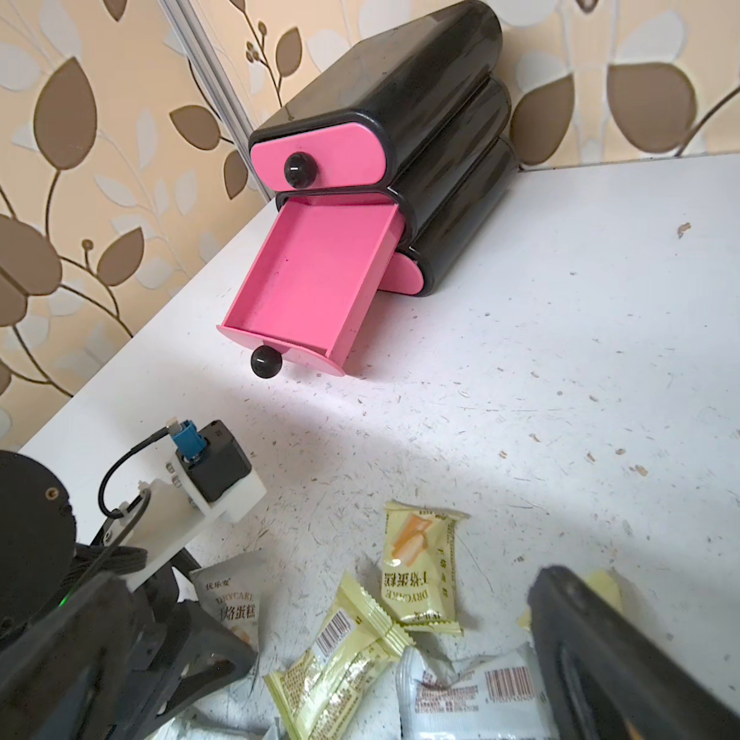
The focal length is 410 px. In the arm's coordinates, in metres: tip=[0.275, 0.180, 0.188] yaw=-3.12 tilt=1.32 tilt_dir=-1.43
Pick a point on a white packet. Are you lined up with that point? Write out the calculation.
White packet: pixel (480, 702)
Spot straight below the gripper: (475, 737)
Offset right in the picture ≈ 0.008 m
Offset up in the picture ≈ 0.010 m
Picture right, in the arm's axes = (cos(yaw), sin(yaw)) = (cos(-3.12), sin(-3.12)) = (-1.000, -0.022)
Picture up, in the arm's axes = (-sin(yaw), cos(yaw)) = (0.022, -1.000)
Move = offset right · picture right + offset up · picture up = 0.008 · (-1.000, -0.022) + 0.010 · (0.022, -1.000) = (-0.008, -0.010) m
Target = tip + move = (0.275, 0.180) + (-0.008, -0.010) = (0.267, 0.170) m
Distance to move = √((-0.008)² + (-0.010)²) = 0.013 m
Lined up (within 0.02 m)? 0.013 < 0.02, so yes
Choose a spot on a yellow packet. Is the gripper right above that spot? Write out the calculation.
Yellow packet: pixel (418, 543)
Spot straight below the gripper: (475, 737)
Offset right in the picture ≈ -0.008 m
Offset up in the picture ≈ 0.084 m
Picture right, in the arm's axes = (cos(yaw), sin(yaw)) = (cos(-3.12), sin(-3.12)) = (-1.000, -0.022)
Picture up, in the arm's axes = (-sin(yaw), cos(yaw)) = (0.022, -1.000)
Move = offset right · picture right + offset up · picture up = -0.008 · (-1.000, -0.022) + 0.084 · (0.022, -1.000) = (0.010, -0.084) m
Target = tip + move = (0.275, 0.180) + (0.010, -0.084) = (0.285, 0.096) m
Distance to move = √(0.010² + (-0.084)²) = 0.085 m
Lined up (within 0.02 m)? 0.085 ≥ 0.02, so no
